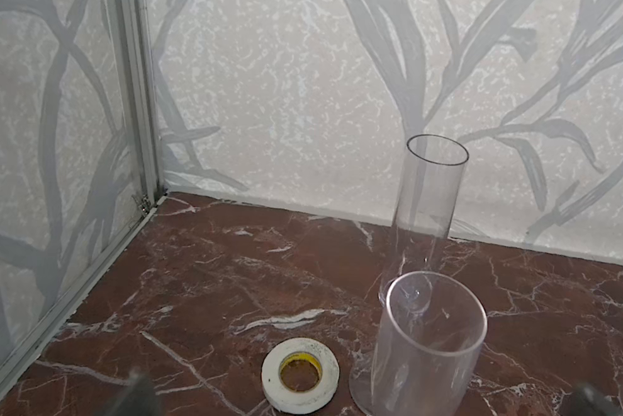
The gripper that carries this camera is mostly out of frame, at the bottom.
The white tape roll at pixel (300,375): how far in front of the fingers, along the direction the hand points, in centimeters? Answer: 22.4 centimeters.
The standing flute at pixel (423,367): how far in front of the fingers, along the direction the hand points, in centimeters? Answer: 8.4 centimeters.
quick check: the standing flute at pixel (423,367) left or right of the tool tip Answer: Right.
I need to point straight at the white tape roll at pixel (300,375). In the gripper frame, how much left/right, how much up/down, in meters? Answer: 0.052 meters to the left, 0.265 meters down.
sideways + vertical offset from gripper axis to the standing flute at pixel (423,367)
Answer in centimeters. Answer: 3.4 centimeters to the right, 8.7 centimeters down.
